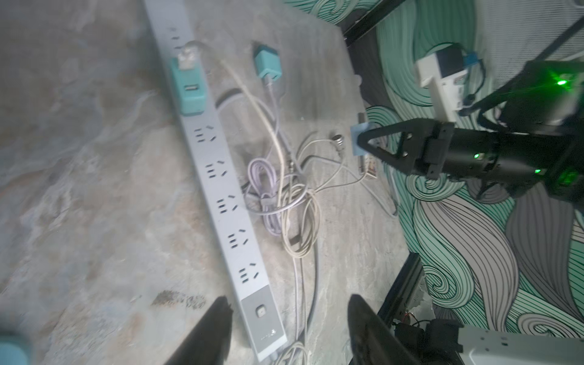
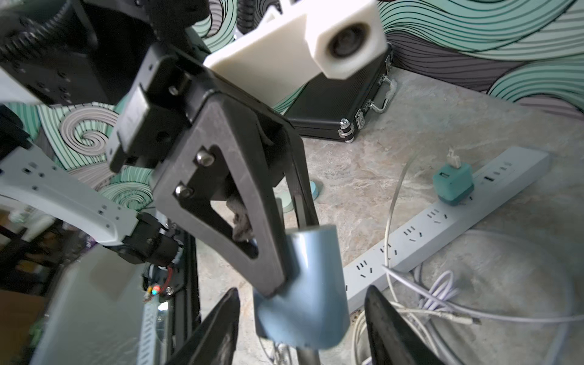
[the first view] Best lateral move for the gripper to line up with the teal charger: left.
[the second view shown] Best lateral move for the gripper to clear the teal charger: left.
